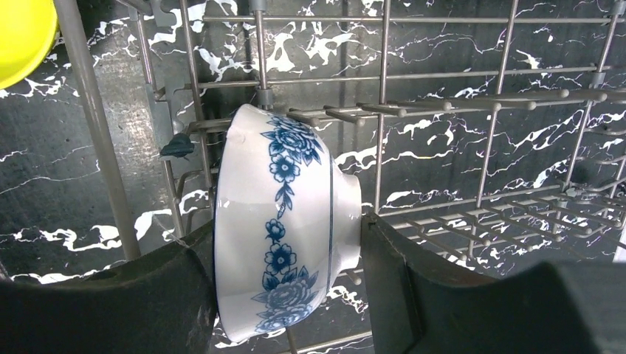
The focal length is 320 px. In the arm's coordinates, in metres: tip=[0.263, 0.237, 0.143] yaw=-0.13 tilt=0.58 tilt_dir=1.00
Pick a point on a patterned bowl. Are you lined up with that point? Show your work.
Patterned bowl: at (288, 200)
Going straight down, the gripper lands at: (296, 218)
Error right in the picture ≈ -0.010 m
Error up in the picture ≈ 0.023 m
Picture right, in the arm's axes = (cos(yaw), sin(yaw)) = (cos(-0.13), sin(-0.13)) = (0.992, -0.130)
Picture up, in the arm's axes = (-sin(yaw), cos(yaw)) = (0.130, 0.992)
Move = error right × picture right + error up × picture up = -0.010 × (0.992, -0.130) + 0.023 × (0.130, 0.992) = (-0.007, 0.024) m
New position = tip + move = (0.263, 0.237) + (-0.007, 0.024) = (0.256, 0.261) m
Length of the move = √((-0.007)² + 0.024²) = 0.025 m
Lined up (within 0.02 m)? 0.025 ≥ 0.02, so no
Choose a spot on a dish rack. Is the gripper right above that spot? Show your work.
Dish rack: at (562, 210)
Going straight down, the gripper lands at: (296, 218)
Error right in the picture ≈ 0.369 m
Error up in the picture ≈ -0.107 m (as if seen from straight overhead; perspective puts the point's pixel above the landing spot)
Picture right, in the arm's axes = (cos(yaw), sin(yaw)) = (cos(-0.13), sin(-0.13)) = (0.992, -0.130)
Picture up, in the arm's axes = (-sin(yaw), cos(yaw)) = (0.130, 0.992)
Move = error right × picture right + error up × picture up = 0.369 × (0.992, -0.130) + (-0.107) × (0.130, 0.992) = (0.352, -0.154) m
New position = tip + move = (0.263, 0.237) + (0.352, -0.154) = (0.615, 0.083) m
Length of the move = √(0.352² + (-0.154)²) = 0.384 m
Lined up (within 0.02 m)? 0.384 ≥ 0.02, so no
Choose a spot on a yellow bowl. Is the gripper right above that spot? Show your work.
Yellow bowl: at (16, 33)
Going straight down, the gripper lands at: (296, 218)
Error right in the picture ≈ -0.141 m
Error up in the picture ≈ 0.085 m
Picture right, in the arm's axes = (cos(yaw), sin(yaw)) = (cos(-0.13), sin(-0.13)) = (0.992, -0.130)
Picture up, in the arm's axes = (-sin(yaw), cos(yaw)) = (0.130, 0.992)
Move = error right × picture right + error up × picture up = -0.141 × (0.992, -0.130) + 0.085 × (0.130, 0.992) = (-0.129, 0.103) m
New position = tip + move = (0.263, 0.237) + (-0.129, 0.103) = (0.134, 0.340) m
Length of the move = √((-0.129)² + 0.103²) = 0.165 m
Lined up (within 0.02 m)? 0.165 ≥ 0.02, so no
